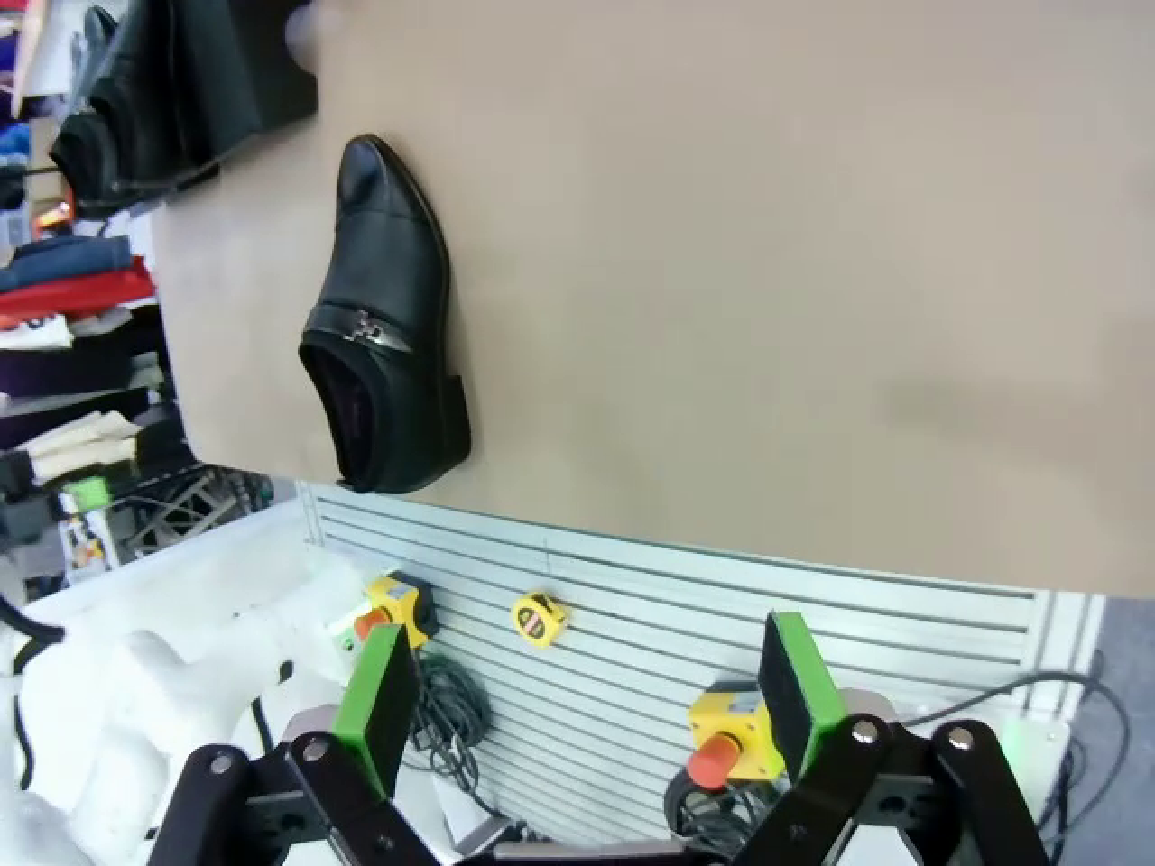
- Planning a pinch grasp: is the yellow tape measure at <538, 617> narrower than the 3cm finger gap?
- No
- Camera-wise, the black shoe at <374, 332> or the yellow tape measure at <538, 617>, which is closer?
- The black shoe
